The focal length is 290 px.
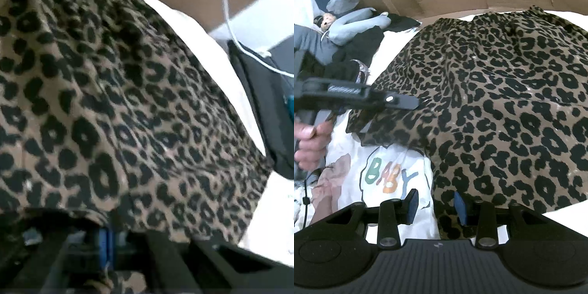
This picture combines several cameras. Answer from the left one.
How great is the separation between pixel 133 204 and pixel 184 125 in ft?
0.463

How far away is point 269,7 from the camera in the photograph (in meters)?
0.526

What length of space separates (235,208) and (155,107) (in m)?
0.156

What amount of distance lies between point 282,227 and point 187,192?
11.20 inches

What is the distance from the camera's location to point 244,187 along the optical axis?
38.0cm

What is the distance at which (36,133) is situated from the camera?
193mm

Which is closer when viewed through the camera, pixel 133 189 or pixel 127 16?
pixel 133 189

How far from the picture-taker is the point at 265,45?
625 millimetres

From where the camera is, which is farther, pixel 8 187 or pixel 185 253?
pixel 8 187

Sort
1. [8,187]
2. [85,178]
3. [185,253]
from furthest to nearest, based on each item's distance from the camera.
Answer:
[85,178]
[8,187]
[185,253]

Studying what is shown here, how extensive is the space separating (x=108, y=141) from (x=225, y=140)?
0.224 m

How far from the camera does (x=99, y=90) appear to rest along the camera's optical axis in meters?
0.238

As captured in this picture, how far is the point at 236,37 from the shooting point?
0.592 metres

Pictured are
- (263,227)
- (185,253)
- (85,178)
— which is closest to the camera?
(185,253)

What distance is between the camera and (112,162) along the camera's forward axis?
21.2cm

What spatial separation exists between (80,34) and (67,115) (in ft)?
0.312

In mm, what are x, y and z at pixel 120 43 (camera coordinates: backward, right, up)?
(-313, -27, 115)

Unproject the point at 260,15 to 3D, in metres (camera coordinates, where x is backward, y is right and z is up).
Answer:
(-0.540, 0.247, 0.271)

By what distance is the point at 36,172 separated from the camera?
7.08 inches

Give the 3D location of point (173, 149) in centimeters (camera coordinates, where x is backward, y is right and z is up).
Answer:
(-31.0, 2.8, -0.2)

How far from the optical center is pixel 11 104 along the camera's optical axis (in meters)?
0.189

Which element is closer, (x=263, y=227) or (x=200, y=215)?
(x=200, y=215)
